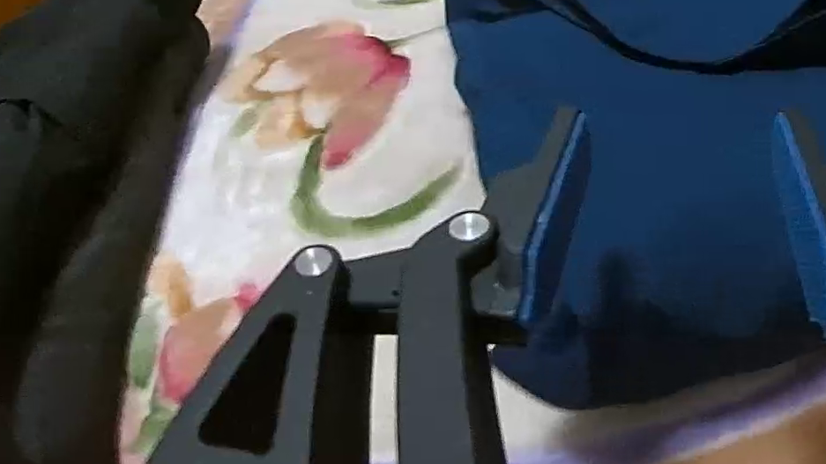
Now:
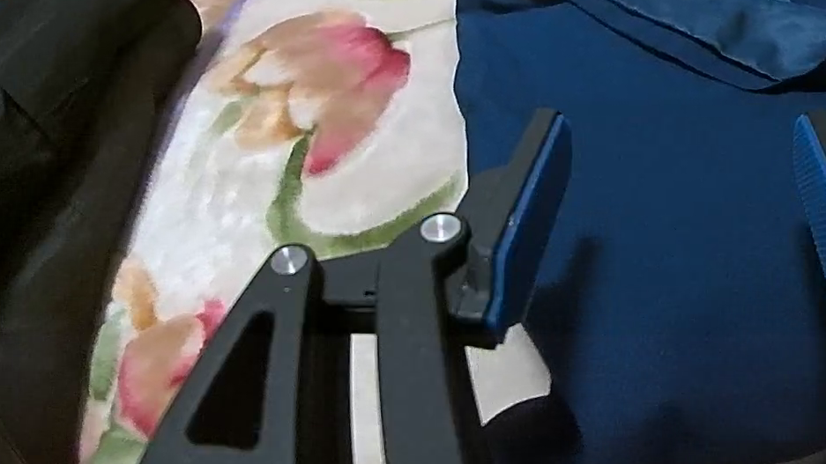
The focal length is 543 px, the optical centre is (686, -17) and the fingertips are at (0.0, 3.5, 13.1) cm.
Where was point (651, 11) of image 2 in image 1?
[627, 17]
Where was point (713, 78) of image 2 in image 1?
[680, 65]
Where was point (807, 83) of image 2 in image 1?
[762, 63]
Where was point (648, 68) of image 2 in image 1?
[626, 62]
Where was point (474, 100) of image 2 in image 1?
[477, 88]
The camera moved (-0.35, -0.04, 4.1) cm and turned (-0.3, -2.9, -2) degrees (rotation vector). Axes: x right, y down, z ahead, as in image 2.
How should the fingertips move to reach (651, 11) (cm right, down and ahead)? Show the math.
Match in image 1: (627, 17)
Lens distortion: small
Without the rotation = (627, 17) rotated by (0.3, 2.9, 2) degrees = (654, 12)
Shift in x = 654 − 651 = 3 px, too small to triangulate
Depth by eye ≈ 28.1 cm
Right of the camera = (x − centre x) × depth ÷ focal length = (651 − 686) × 28.1 ÷ 543 = -1.8 cm
Down from the camera = (y − centre y) × depth ÷ focal length = (11 − (-17)) × 28.1 ÷ 543 = 1.4 cm
Offset = (right, down, depth) − fingertips = (-1.8, 1.4, 28.1) − (0.0, 3.5, 13.1) = (-1.8, -2.1, 15.0) cm
Between the fingers? no
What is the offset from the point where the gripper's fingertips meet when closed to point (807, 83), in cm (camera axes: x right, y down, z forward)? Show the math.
Match in image 1: (762, 63)
Lens distortion: too large to triangulate
Depth by eye ≈ 22.9 cm
Right of the camera ≈ 5.3 cm
Down from the camera ≈ 4.4 cm
Offset = (right, down, depth) − fingertips = (5.3, 4.4, 22.9) − (0.0, 3.5, 13.1) = (5.3, 0.9, 9.8) cm
Between the fingers? no
